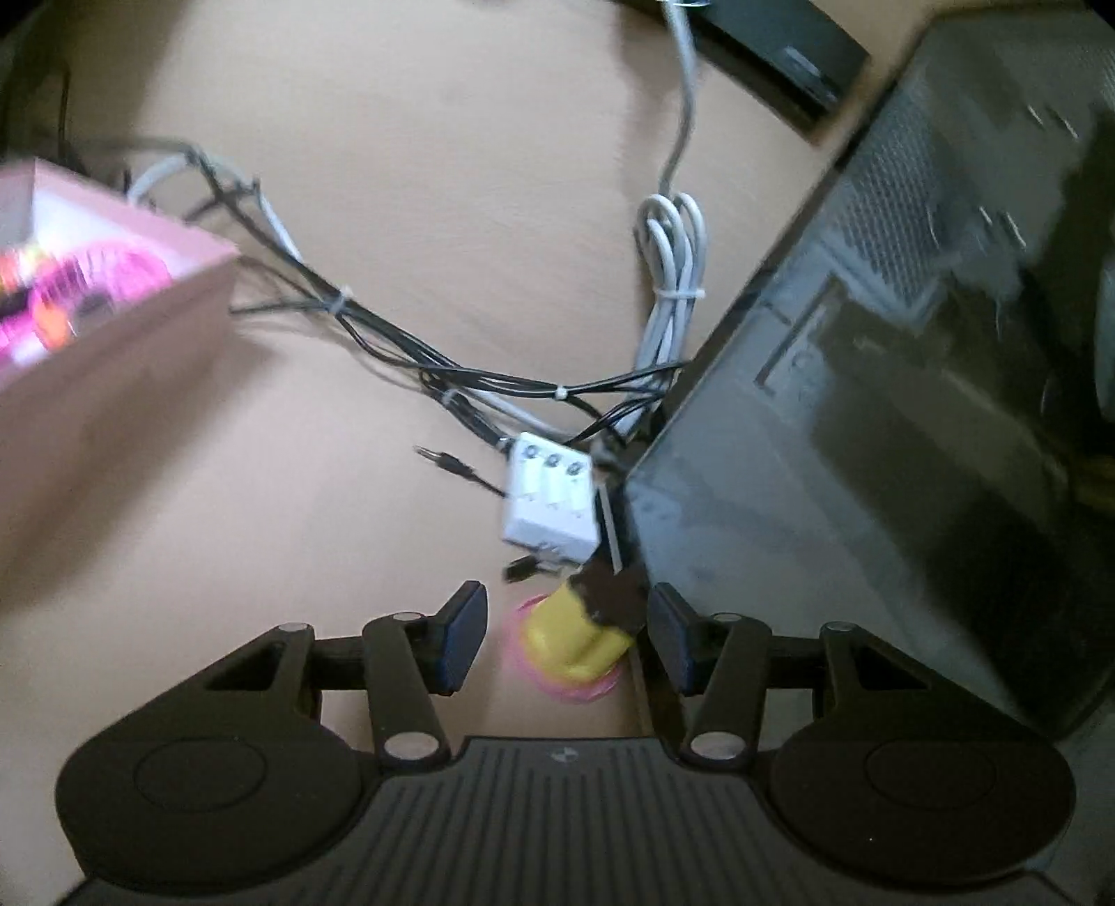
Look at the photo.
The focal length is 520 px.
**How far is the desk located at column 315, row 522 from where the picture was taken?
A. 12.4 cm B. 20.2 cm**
B

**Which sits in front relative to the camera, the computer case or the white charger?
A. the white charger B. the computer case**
B

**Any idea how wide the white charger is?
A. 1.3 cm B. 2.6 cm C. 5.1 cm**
C

